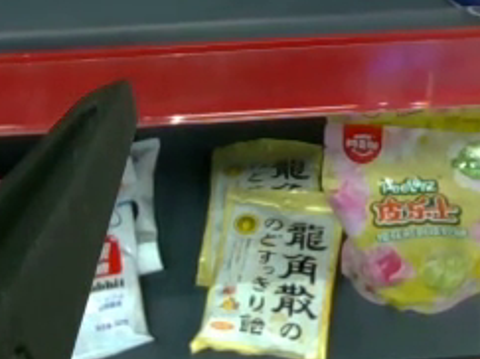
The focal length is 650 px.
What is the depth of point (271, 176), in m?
0.740
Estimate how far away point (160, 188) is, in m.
0.764
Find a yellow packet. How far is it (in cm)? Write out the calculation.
Pixel: (265, 253)
Edge pixels: (258, 354), (279, 191)
Apparent span = sqrt((279 - 258)^2 + (354 - 191)^2) = 164 px
Real span ≈ 17.6 cm
Depth = focal length * real span / apparent span = 650 * 17.6 / 164 = 69.8 cm
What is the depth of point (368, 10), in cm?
31.2
